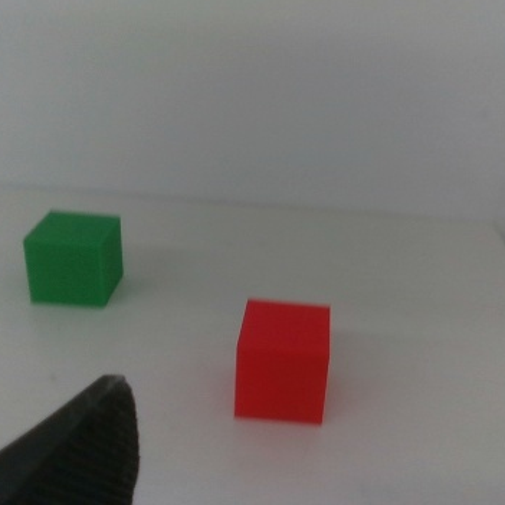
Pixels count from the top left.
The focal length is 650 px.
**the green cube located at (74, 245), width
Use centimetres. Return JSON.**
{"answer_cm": 6.8}

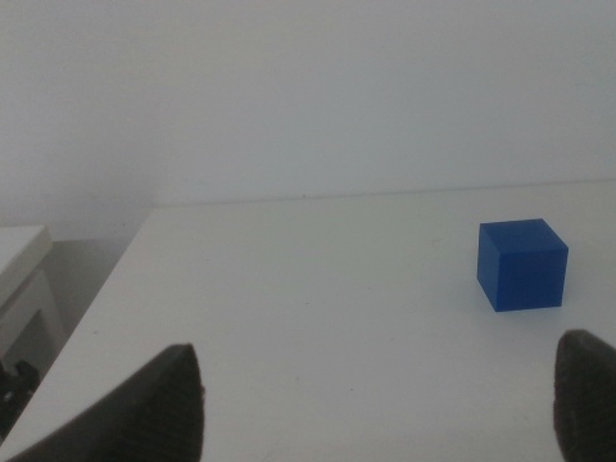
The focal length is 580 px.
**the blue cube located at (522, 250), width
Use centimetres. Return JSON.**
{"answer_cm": 6.8}

